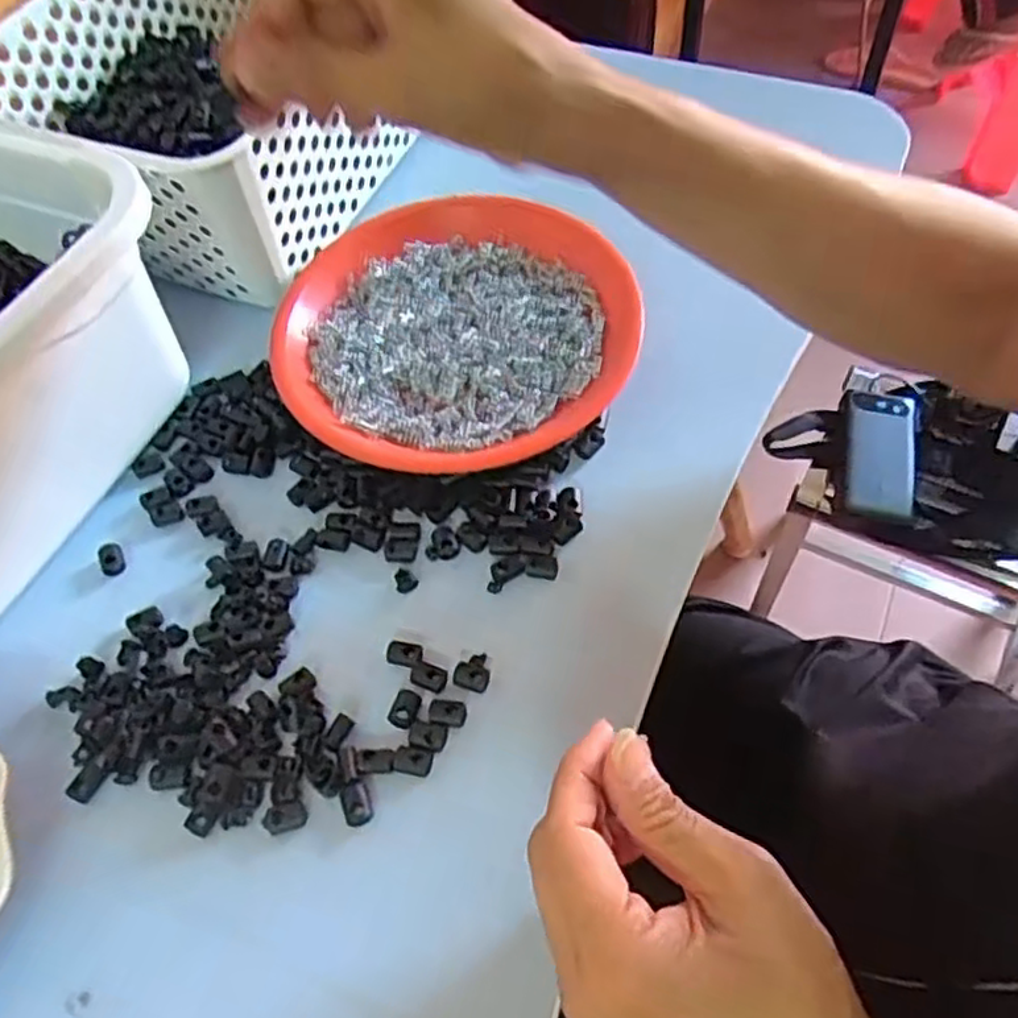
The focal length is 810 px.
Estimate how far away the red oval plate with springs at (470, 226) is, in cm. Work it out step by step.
Edges: (269, 335), (644, 335)
Physical size ≈ 20.9 cm
Apparent size = 644 - 269 = 375 px
Depth = focal length * physical size / apparent size = 810 * 20.9 / 375 = 45.1 cm
